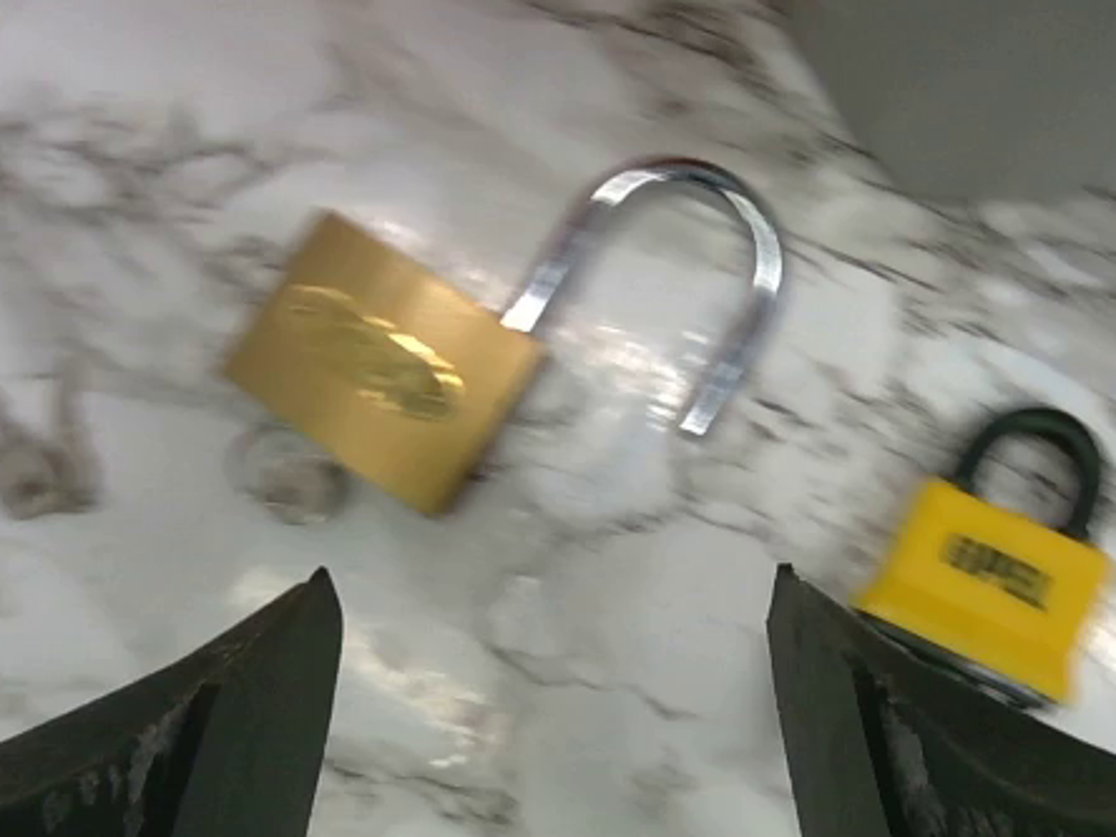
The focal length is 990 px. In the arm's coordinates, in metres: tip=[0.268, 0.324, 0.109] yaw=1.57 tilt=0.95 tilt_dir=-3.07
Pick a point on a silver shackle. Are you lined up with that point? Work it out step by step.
Silver shackle: pixel (581, 227)
Spot straight below the gripper: (607, 587)
Offset right in the picture ≈ -0.005 m
Offset up in the picture ≈ 0.089 m
Picture right, in the arm's axes = (cos(yaw), sin(yaw)) = (cos(1.57), sin(1.57)) = (0.001, 1.000)
Picture up, in the arm's axes = (-sin(yaw), cos(yaw)) = (-1.000, 0.001)
Move = offset right * picture right + offset up * picture up = -0.005 * (0.001, 1.000) + 0.089 * (-1.000, 0.001) = (-0.089, -0.005) m
Goal = tip + move = (0.268, 0.324) + (-0.089, -0.005) = (0.179, 0.319) m
Distance to move = sqrt((-0.089)^2 + (-0.005)^2) = 0.089 m
Lined up (within 0.02 m)? 0.089 >= 0.02, so no
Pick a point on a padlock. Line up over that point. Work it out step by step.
Padlock: pixel (984, 586)
Spot straight below the gripper: (607, 587)
Offset right in the picture ≈ 0.082 m
Offset up in the picture ≈ 0.000 m
Picture right, in the arm's axes = (cos(yaw), sin(yaw)) = (cos(1.57), sin(1.57)) = (0.001, 1.000)
Picture up, in the arm's axes = (-sin(yaw), cos(yaw)) = (-1.000, 0.001)
Move = offset right * picture right + offset up * picture up = 0.082 * (0.001, 1.000) + 0.000 * (-1.000, 0.001) = (0.000, 0.082) m
Goal = tip + move = (0.268, 0.324) + (0.000, 0.082) = (0.268, 0.406) m
Distance to move = sqrt(0.000^2 + 0.082^2) = 0.082 m
Lined up to begin with (within 0.02 m)? 0.082 >= 0.02, so no
